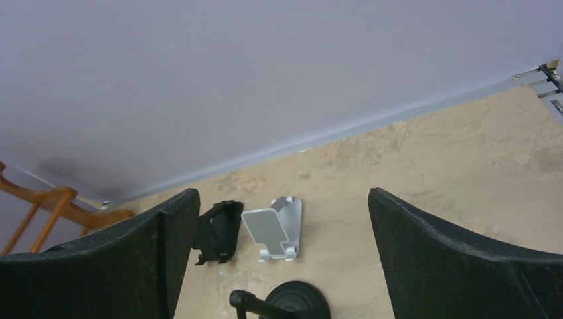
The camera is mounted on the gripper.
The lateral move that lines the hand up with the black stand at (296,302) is 0.016 meters to the right.
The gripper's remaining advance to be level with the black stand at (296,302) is 0.024 meters.
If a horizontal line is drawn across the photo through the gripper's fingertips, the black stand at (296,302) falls below it.
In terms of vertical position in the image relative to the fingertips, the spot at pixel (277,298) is further down.
